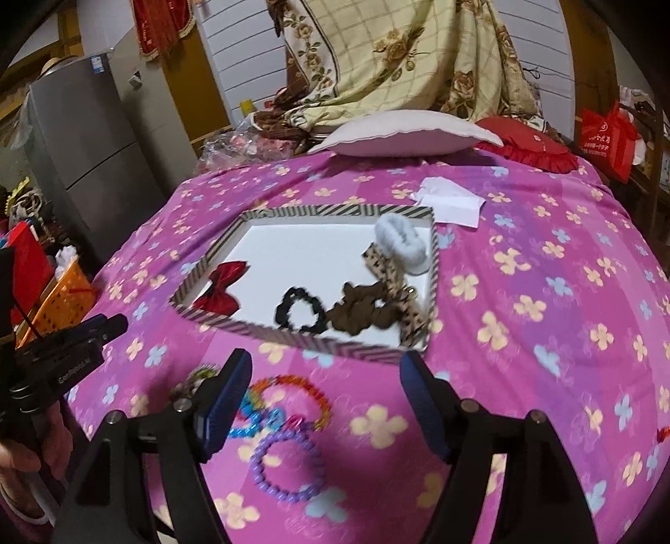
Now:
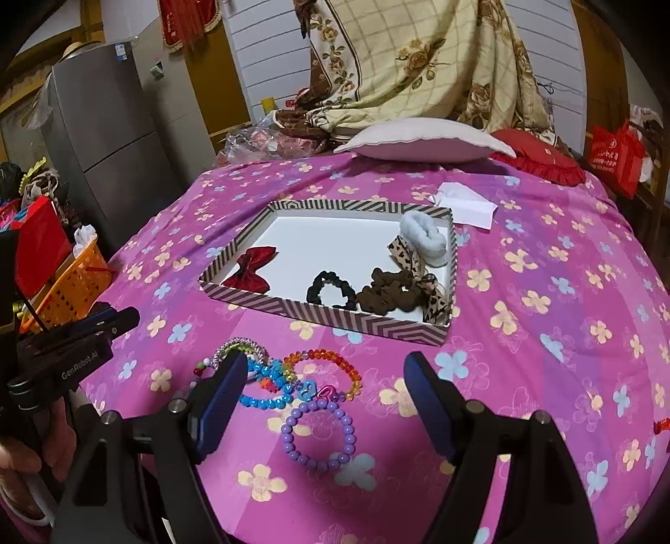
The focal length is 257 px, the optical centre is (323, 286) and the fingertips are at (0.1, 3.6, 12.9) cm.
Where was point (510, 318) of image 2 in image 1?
[500, 331]
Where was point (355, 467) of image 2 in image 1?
[326, 499]
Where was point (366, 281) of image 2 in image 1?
[337, 297]
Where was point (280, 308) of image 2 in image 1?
[247, 331]
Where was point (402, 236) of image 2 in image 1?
[377, 242]
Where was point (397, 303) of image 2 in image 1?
[371, 320]
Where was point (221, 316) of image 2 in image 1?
[193, 339]
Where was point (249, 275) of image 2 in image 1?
[218, 294]
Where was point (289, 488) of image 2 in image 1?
[262, 517]
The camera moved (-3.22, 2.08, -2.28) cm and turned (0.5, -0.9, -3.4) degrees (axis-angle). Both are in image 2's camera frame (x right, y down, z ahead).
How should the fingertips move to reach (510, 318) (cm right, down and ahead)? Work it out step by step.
Match in image 1: (500, 331)
Lens distortion: too large to triangulate
Depth by eye ≈ 22.9 cm
Right of the camera ≈ 20.9 cm
Down from the camera ≈ 3.6 cm
From the fingertips = (right, down, depth) - fingertips = (20.9, 3.6, 22.9) - (0.1, 3.6, 12.9) = (20.8, 0.0, 10.0) cm
Between the fingers? no
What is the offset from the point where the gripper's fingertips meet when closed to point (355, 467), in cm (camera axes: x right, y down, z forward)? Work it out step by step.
Match in image 1: (326, 499)
Lens distortion: too large to triangulate
Depth by eye ≈ 17.4 cm
Right of the camera ≈ 2.7 cm
Down from the camera ≈ 15.1 cm
From the fingertips = (right, down, depth) - fingertips = (2.7, 15.1, 17.4) - (0.1, 3.6, 12.9) = (2.6, 11.5, 4.5) cm
Between the fingers? no
